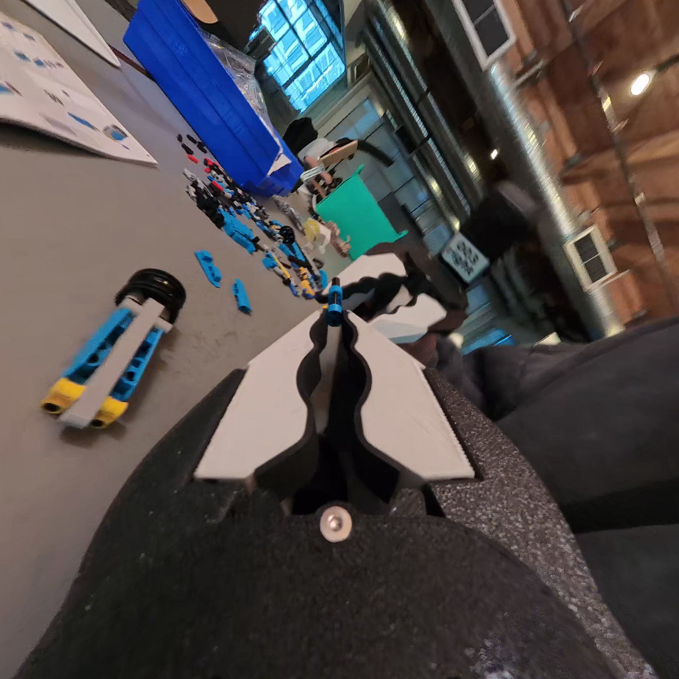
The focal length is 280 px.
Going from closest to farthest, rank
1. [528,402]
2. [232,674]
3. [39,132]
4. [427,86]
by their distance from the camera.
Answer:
[232,674], [39,132], [528,402], [427,86]

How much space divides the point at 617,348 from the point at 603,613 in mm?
346

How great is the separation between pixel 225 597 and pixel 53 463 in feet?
0.352

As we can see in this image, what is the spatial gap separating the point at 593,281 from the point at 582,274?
0.566 ft

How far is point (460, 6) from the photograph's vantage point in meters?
2.557

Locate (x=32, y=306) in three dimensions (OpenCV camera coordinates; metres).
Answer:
(-0.138, -0.015, 0.128)

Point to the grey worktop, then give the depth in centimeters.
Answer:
(92, 257), 16.9 centimeters

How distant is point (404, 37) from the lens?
434.6 cm

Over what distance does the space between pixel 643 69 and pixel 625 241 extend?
5.970 feet

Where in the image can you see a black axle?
(335, 282)

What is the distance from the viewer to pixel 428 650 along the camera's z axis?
3.8 cm

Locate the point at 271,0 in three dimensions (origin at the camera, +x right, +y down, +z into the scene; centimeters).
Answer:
(-115.0, -569.0, 478.7)

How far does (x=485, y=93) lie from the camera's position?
2992mm

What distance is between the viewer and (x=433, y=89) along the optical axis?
4609 mm

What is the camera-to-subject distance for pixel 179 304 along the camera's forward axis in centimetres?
17.3

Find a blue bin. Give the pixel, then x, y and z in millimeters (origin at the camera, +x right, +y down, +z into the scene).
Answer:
[205, 95], at (-215, -392, 458)

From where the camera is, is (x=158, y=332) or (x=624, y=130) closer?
(x=158, y=332)

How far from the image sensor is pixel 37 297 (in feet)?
0.434

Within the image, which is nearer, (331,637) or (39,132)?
(331,637)

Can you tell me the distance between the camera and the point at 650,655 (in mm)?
140
